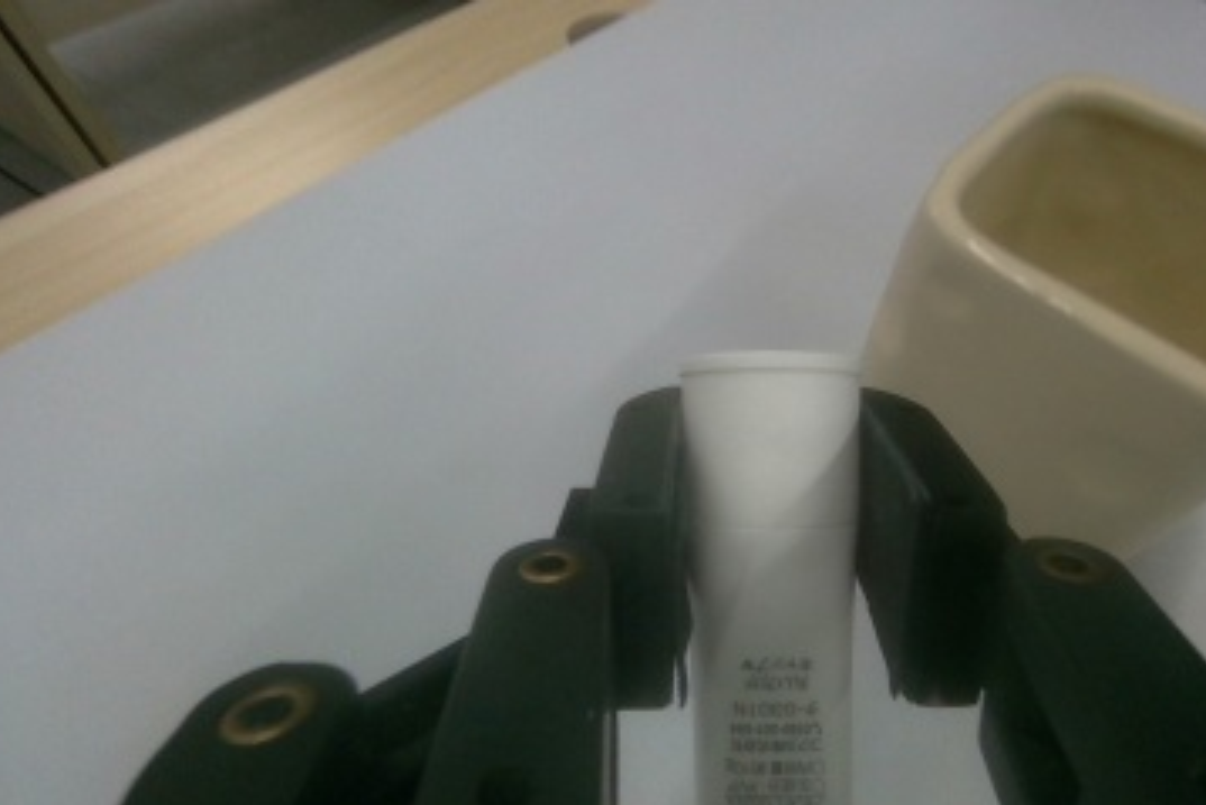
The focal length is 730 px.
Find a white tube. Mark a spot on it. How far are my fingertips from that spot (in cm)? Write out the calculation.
Where the fingertips would meet: at (760, 453), depth: about 11.4 cm
White tube: at (769, 557), depth: about 8.1 cm
Forward = object depth - fingertip depth = 8.1 - 11.4 = -3.3 cm
Right of the fingertips: about -0.2 cm
Down from the fingertips: about 0.9 cm
Distance = sqrt(forward^2 + right^2 + down^2) = sqrt((-3.3)^2 + (-0.2)^2 + 0.9^2) = 3.4 cm
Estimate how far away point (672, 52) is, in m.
0.371
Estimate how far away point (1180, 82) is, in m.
0.383
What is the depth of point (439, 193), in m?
0.299
